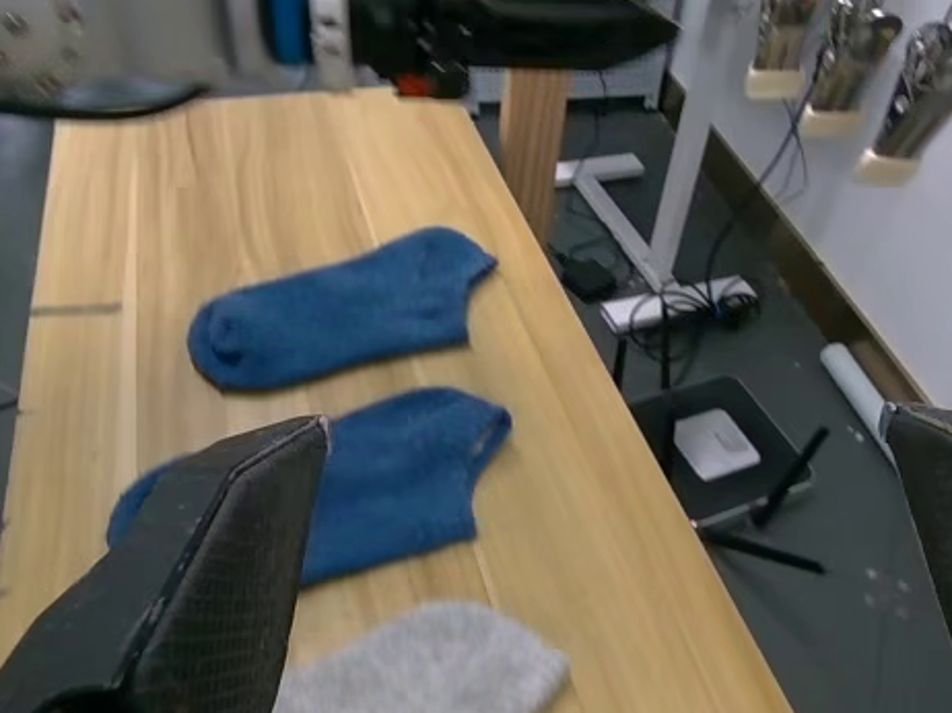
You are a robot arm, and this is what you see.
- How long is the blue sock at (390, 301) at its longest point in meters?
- 0.171 meters
